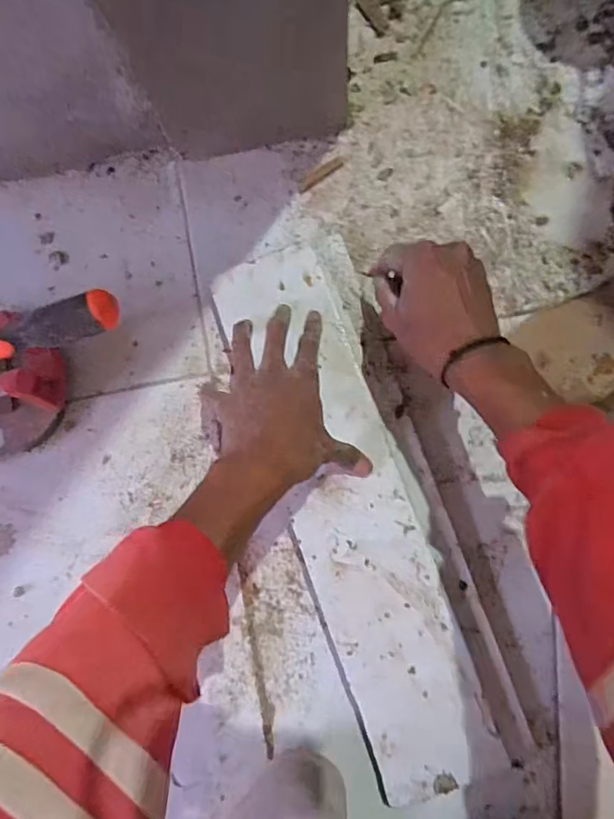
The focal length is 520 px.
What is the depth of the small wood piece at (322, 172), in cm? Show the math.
Edges: (299, 189), (343, 158)
Real size ~ 5.5 cm
Apparent size = sqrt((343 - 299)**2 + (189 - 158)**2) = 54 px
Distance from the camera = focal length * real size / apparent size = 520 * 5.5 / 54 = 53.0 cm
